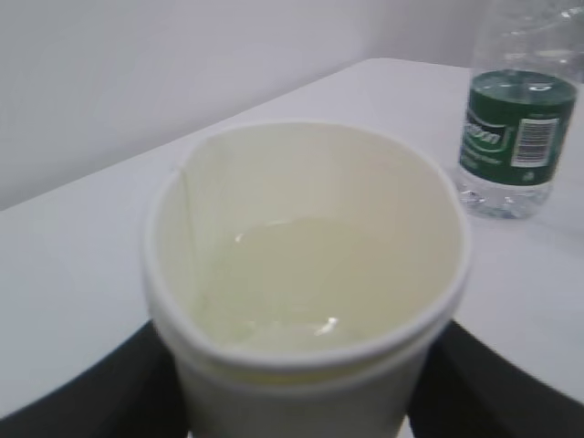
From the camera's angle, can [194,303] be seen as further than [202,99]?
No

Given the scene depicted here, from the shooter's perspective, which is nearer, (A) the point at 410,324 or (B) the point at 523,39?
(A) the point at 410,324

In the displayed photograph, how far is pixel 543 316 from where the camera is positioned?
0.219m

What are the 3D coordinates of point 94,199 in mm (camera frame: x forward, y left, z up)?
(344, 150, 4)

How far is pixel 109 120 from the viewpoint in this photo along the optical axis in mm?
409

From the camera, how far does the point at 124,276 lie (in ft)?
0.862

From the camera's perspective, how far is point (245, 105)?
0.524 meters

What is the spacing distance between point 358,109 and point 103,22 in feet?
0.839

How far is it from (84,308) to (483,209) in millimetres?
246

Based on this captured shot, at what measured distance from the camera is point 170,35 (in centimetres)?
41.7

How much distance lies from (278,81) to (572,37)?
35.6cm

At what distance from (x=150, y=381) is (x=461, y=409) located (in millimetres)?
54

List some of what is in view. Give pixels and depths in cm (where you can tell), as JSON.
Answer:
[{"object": "cup", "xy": [307, 265]}, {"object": "bottle", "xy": [515, 127], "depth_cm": 26.1}]

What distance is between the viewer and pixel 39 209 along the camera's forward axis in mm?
334

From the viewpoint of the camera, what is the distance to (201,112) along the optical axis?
48.2cm

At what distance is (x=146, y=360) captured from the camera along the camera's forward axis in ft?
0.274

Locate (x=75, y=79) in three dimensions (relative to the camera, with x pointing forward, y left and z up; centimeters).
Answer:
(37.1, 17.8, 10.2)

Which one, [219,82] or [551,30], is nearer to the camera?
[551,30]
